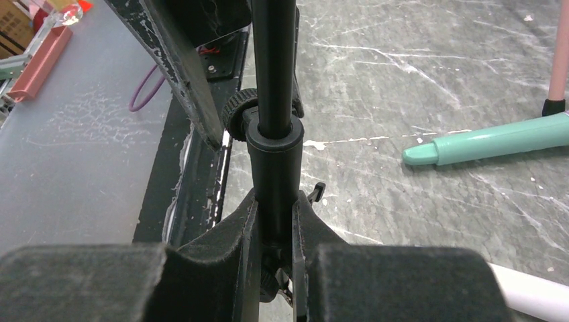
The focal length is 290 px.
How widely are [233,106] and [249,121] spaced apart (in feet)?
0.043

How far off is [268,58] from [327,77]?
39.2 cm

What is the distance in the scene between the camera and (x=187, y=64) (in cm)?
12.4

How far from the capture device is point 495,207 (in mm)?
308

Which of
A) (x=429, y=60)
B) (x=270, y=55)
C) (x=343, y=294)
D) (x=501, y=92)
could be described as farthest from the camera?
(x=429, y=60)

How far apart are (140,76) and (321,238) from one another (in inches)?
22.72

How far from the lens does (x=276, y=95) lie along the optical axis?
81 mm

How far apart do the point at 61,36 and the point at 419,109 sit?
2.546 ft

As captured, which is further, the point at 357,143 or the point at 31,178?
the point at 31,178

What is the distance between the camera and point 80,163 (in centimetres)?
47.7

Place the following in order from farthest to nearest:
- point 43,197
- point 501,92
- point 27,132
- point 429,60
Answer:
point 27,132
point 43,197
point 429,60
point 501,92

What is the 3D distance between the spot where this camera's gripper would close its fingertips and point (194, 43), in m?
0.100

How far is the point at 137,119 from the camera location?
1.625 feet

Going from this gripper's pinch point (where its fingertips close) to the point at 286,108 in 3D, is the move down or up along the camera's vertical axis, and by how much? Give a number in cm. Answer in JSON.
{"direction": "up", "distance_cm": 3.4}

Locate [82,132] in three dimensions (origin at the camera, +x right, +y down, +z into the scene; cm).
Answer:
(-36.9, -4.8, 51.2)

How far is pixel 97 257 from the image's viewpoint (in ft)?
0.108

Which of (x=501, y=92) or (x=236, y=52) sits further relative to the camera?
(x=236, y=52)

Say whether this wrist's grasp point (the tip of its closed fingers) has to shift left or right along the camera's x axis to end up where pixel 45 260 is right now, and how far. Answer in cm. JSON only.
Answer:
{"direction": "left", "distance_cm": 2.2}

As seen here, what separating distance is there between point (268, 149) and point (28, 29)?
9.331 ft

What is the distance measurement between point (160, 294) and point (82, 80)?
27.82 inches

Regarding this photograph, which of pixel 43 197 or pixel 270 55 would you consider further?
pixel 43 197

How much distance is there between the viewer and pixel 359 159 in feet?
1.217

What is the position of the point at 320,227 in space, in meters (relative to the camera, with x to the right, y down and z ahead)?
(0.010, 0.021, 0.092)

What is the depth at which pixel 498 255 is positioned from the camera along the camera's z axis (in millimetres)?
288

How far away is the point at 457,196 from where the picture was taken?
323 mm

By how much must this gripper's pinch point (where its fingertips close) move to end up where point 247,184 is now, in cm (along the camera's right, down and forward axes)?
(-5.1, 1.4, 24.1)

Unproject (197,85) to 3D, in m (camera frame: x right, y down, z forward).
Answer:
(-0.040, -0.032, 0.126)
